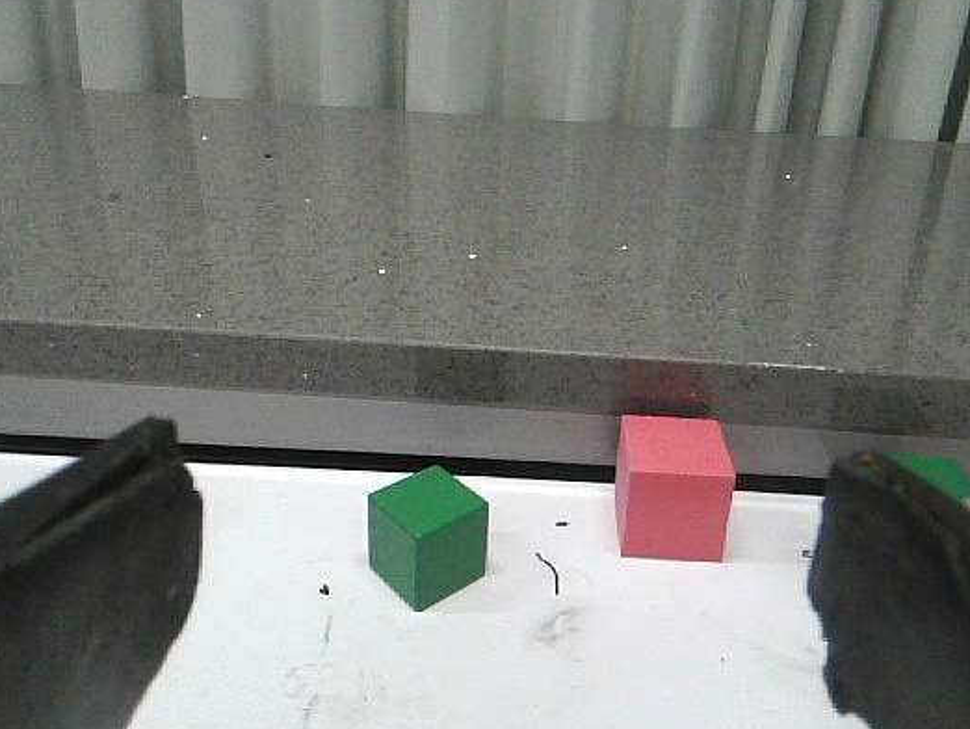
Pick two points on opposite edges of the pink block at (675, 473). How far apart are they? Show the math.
Real span ≈ 8.1 cm
Endpoints: (669, 558), (680, 419)
Span in pixels = √((680 − 669)² + (558 − 419)²) = 139 px
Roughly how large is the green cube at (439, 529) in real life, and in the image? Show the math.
Real span ≈ 7.4 cm
Endpoints: (370, 564), (487, 506)
Span in pixels = √((487 − 370)² + (564 − 506)²) = 131 px
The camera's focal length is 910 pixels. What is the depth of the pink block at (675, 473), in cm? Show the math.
Distance from the camera = focal length × real span ÷ span in pixels = 910 × 8.1 ÷ 139 = 53.0 cm
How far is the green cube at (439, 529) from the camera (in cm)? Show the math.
Distance from the camera = focal length × real span ÷ span in pixels = 910 × 7.4 ÷ 131 = 51.4 cm
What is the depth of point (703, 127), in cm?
116.1
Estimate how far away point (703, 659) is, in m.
0.466
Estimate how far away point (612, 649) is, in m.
0.468
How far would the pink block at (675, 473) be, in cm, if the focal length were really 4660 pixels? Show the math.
Distance from the camera = focal length × real span ÷ span in pixels = 4660 × 8.1 ÷ 139 = 271.6 cm
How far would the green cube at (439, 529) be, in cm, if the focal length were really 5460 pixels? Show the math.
Distance from the camera = focal length × real span ÷ span in pixels = 5460 × 7.4 ÷ 131 = 308.4 cm
